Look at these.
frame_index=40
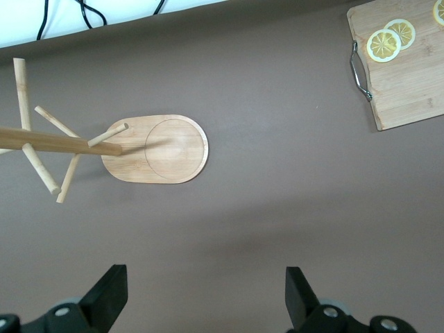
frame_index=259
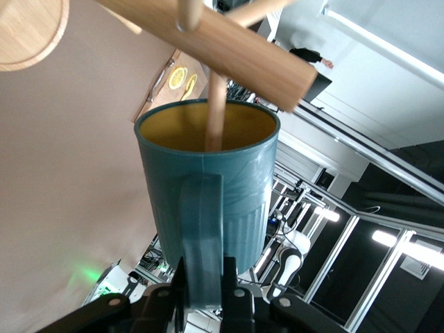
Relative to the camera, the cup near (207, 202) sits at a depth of 11 cm.
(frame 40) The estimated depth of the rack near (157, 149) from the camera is 54 cm.
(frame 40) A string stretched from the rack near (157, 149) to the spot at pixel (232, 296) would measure 33 cm.
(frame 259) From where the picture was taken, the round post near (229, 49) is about 12 cm away.
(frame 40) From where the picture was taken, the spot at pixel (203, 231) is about 54 cm away.
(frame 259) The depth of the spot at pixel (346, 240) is 184 cm.
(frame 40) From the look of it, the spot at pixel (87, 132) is 55 cm from the camera.
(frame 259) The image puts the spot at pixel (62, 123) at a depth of 43 cm.
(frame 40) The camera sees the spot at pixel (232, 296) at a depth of 54 cm.
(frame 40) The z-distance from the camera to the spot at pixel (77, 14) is 54 cm.
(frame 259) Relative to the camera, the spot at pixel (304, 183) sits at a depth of 191 cm.
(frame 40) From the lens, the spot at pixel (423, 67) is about 49 cm away.
